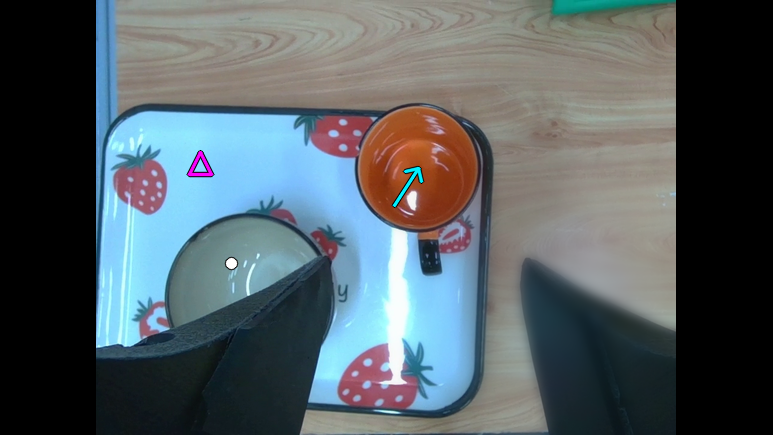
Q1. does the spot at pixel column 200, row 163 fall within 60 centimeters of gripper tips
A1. yes

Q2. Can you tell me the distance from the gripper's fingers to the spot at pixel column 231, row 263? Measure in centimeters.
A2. ~23.1 centimeters

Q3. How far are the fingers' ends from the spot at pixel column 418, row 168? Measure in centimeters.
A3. ~21.2 centimeters

